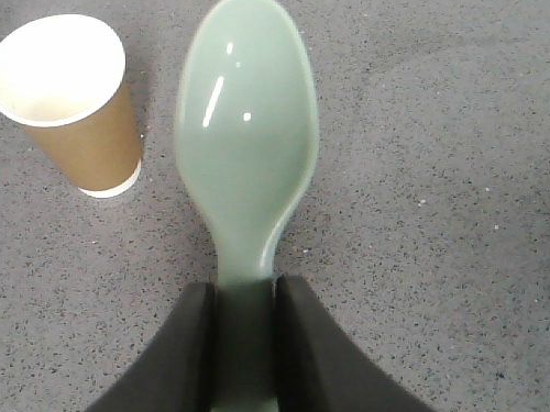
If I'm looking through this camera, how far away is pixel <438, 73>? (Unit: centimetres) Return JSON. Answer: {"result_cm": 50.5}
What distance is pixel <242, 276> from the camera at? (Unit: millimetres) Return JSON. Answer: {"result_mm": 118}
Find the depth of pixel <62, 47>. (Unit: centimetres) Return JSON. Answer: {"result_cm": 36.5}
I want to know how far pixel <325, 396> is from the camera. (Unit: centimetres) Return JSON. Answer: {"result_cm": 7.5}
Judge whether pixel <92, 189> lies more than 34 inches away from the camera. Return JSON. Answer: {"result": false}
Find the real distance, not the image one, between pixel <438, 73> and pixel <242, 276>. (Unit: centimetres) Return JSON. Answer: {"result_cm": 44.0}
